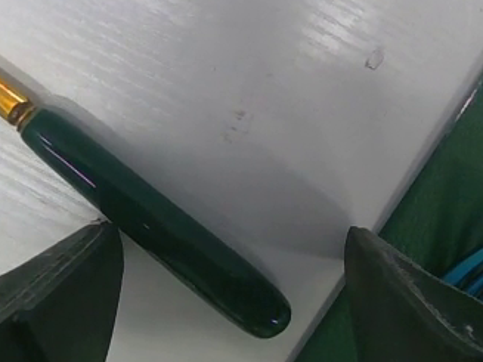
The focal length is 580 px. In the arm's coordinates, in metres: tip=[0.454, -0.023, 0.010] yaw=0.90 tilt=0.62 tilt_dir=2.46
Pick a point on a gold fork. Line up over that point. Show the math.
Gold fork: pixel (157, 228)
Going straight down, the gripper lands at: (232, 235)
Offset right in the picture: about -0.017 m
Offset up in the picture: about 0.006 m
Picture right, in the arm's axes = (cos(yaw), sin(yaw)) = (cos(0.90), sin(0.90)) = (0.622, 0.783)
Picture up, in the arm's axes = (-sin(yaw), cos(yaw)) = (-0.783, 0.622)
Move = offset right * picture right + offset up * picture up = -0.017 * (0.622, 0.783) + 0.006 * (-0.783, 0.622) = (-0.015, -0.010) m
New position = tip + move = (0.454, -0.023) + (-0.015, -0.010) = (0.439, -0.033) m
Length of the move = sqrt((-0.015)^2 + (-0.010)^2) = 0.018 m
Lined up already (within 0.02 m)? 0.018 < 0.02, so yes
